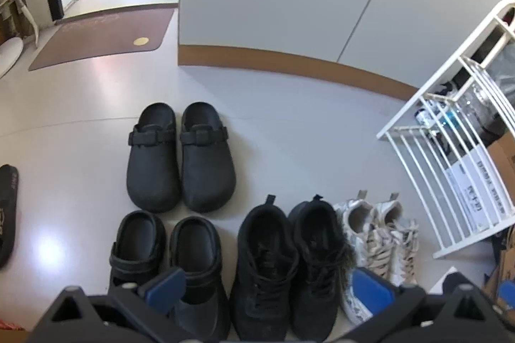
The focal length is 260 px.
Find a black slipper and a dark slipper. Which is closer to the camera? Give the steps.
Black slipper: at (134, 244), depth ≈ 43.8 cm
Dark slipper: at (208, 169), depth ≈ 50.6 cm
Comparison: 43.8 < 50.6
Closer: black slipper
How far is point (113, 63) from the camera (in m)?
0.66
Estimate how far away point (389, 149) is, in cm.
74.9
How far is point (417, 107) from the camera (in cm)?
89.6
